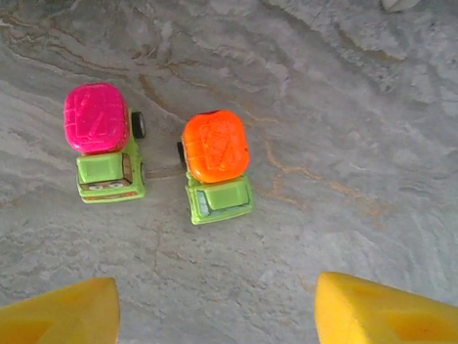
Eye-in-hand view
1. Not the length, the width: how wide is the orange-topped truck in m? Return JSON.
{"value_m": 0.026}
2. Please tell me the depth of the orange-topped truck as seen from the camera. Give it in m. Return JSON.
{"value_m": 0.155}
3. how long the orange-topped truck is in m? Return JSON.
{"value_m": 0.049}
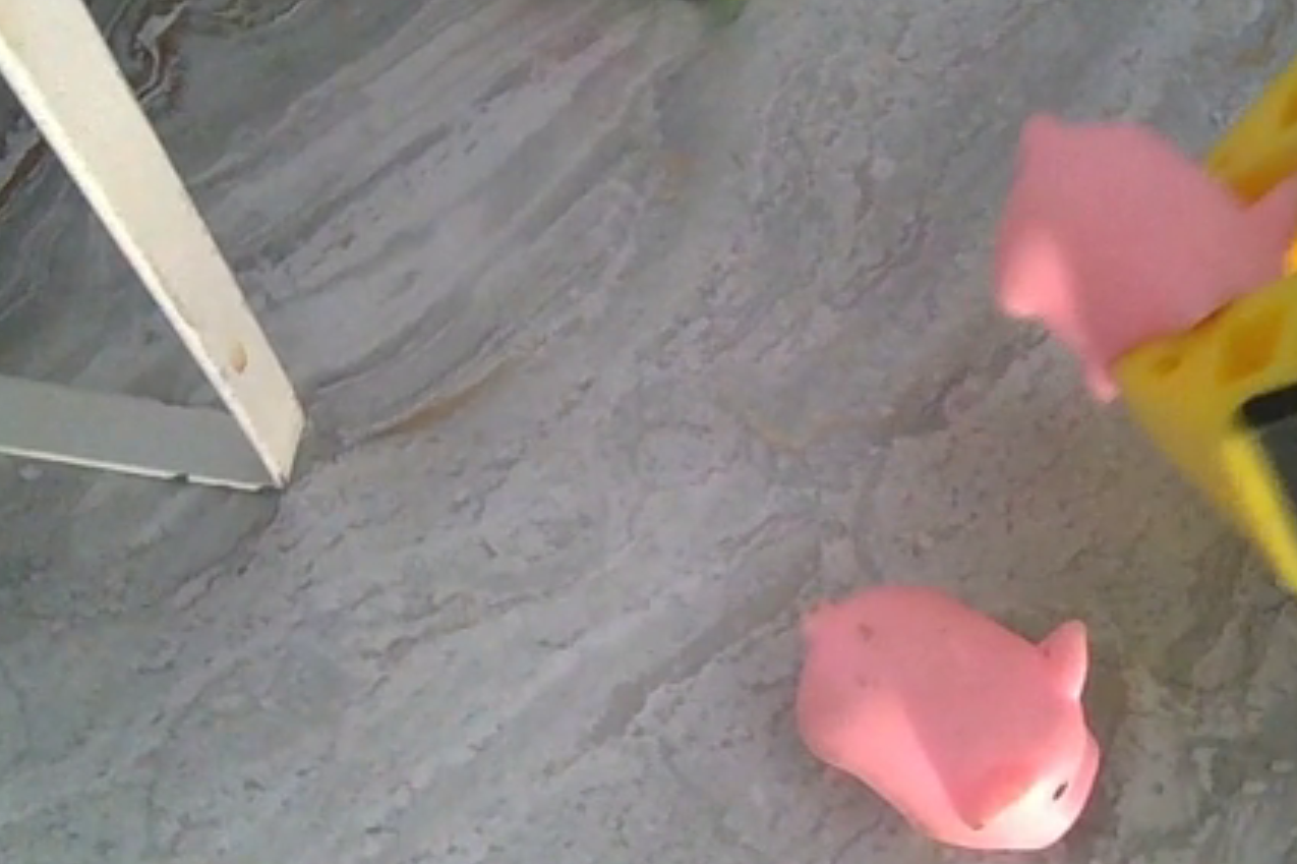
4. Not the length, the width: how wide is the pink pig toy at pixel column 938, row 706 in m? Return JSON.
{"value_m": 0.043}
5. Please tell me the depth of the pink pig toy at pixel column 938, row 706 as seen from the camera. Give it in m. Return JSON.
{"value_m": 0.162}
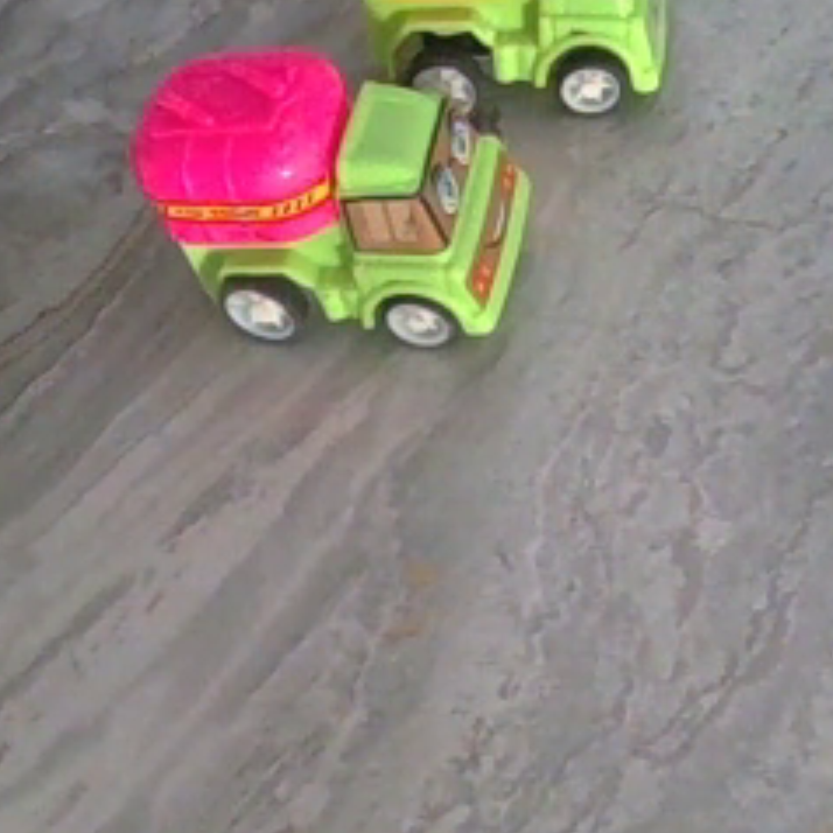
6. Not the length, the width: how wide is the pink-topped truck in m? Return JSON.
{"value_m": 0.034}
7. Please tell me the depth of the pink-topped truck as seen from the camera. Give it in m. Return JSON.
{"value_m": 0.182}
